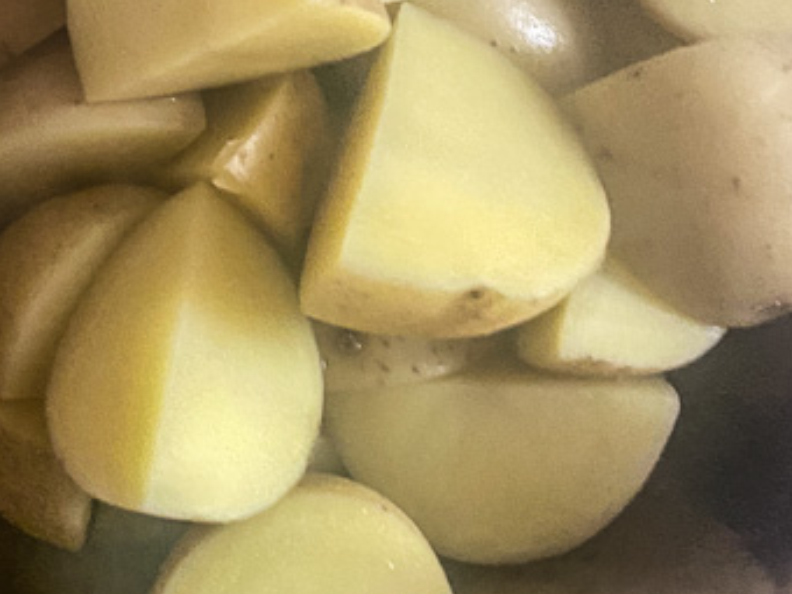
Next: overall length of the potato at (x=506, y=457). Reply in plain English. Best guess, 5.4 centimetres.
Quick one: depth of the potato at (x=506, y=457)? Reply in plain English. About 33.1 centimetres.
